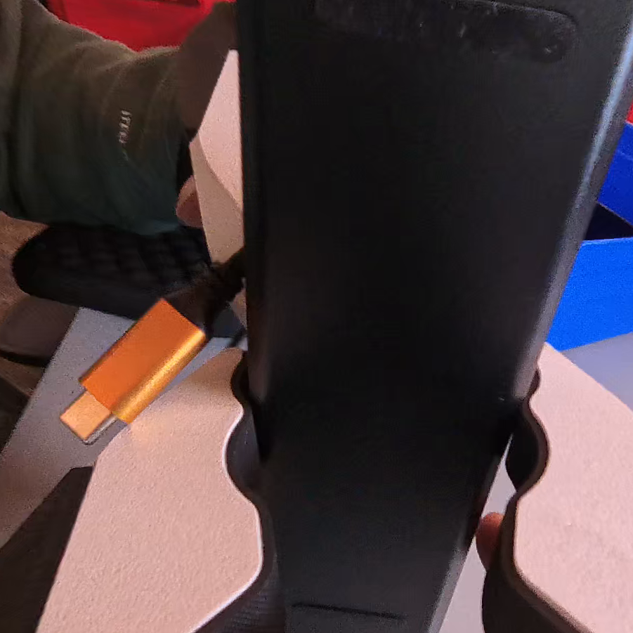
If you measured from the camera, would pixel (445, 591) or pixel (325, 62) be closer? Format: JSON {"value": "pixel (325, 62)"}
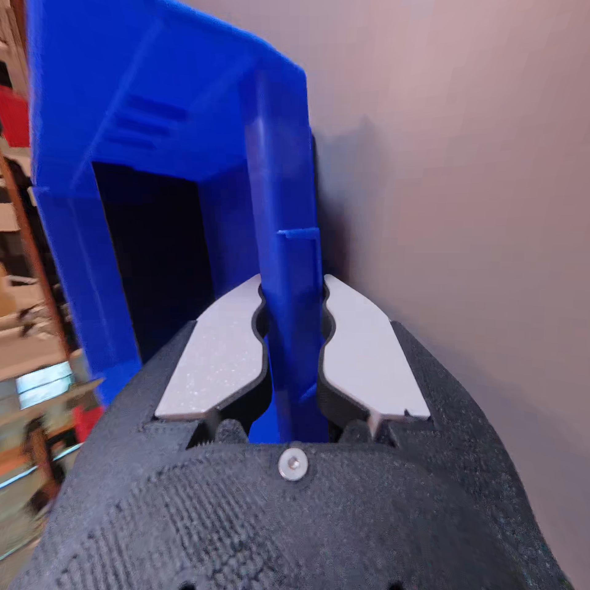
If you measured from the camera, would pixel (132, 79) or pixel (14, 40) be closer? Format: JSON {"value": "pixel (132, 79)"}
